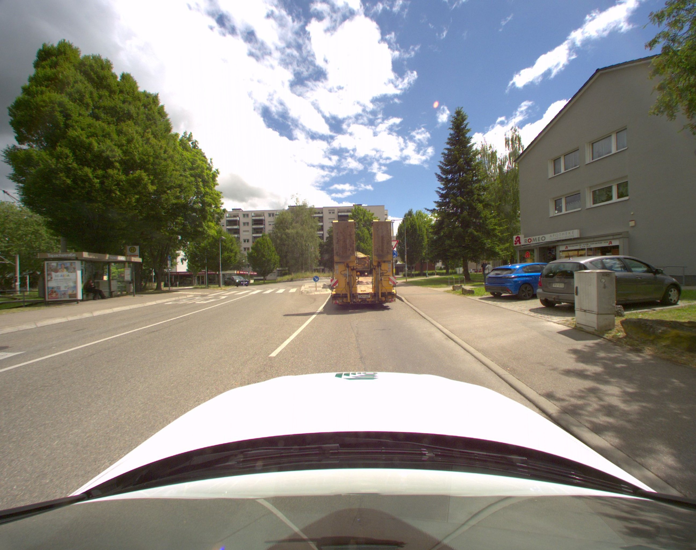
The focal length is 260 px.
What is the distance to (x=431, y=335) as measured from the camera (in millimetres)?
6206

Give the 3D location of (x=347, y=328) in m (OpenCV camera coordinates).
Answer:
(-0.14, 1.46, 7.00)

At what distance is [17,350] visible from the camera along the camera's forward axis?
5.40 meters

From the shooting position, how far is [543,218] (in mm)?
19222

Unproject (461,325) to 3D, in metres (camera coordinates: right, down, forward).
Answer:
(2.83, 1.34, 6.78)

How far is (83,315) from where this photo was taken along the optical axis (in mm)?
9503

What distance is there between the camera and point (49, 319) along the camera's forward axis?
8283 millimetres

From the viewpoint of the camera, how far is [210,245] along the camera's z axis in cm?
2933

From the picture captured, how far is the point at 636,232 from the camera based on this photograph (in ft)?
46.1

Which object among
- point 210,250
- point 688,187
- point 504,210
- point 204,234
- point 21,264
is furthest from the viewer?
point 21,264

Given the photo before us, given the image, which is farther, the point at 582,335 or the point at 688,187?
the point at 688,187

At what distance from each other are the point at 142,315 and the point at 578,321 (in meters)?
13.5

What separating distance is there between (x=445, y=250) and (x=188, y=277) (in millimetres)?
70491

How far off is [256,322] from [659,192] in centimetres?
1991

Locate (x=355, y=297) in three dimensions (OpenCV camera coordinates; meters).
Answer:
(0.09, 0.94, 10.26)

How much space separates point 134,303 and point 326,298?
9.39 metres

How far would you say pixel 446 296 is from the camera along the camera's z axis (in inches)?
512

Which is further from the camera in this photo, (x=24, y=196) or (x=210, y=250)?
(x=210, y=250)

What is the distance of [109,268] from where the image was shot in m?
16.4

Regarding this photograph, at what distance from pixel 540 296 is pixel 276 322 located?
846 cm

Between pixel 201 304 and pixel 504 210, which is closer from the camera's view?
pixel 201 304

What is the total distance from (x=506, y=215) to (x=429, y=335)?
25.9 meters

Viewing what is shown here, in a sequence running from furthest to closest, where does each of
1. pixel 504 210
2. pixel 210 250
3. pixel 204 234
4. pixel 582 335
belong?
pixel 210 250 > pixel 504 210 > pixel 204 234 > pixel 582 335
